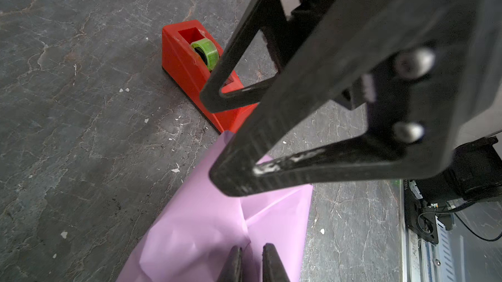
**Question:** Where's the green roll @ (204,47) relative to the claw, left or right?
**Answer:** left

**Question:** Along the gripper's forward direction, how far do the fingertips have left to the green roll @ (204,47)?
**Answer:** 21.0 centimetres

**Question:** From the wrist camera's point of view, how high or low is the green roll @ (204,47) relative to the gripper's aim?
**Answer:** up by 9.3 centimetres

